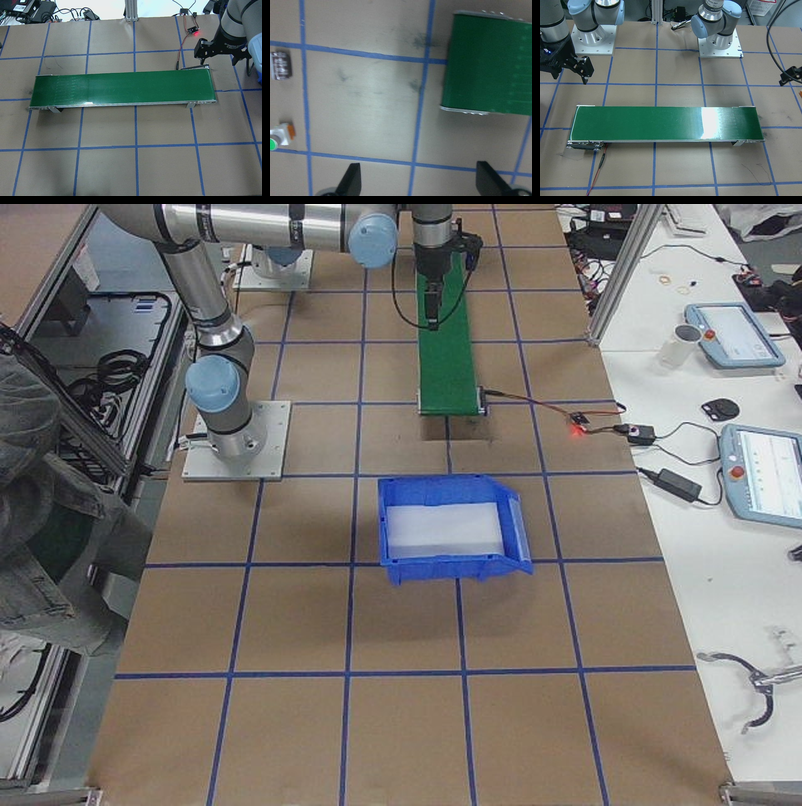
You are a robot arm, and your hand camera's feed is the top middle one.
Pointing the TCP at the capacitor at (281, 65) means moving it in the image up.
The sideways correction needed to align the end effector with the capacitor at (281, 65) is 25 centimetres left.
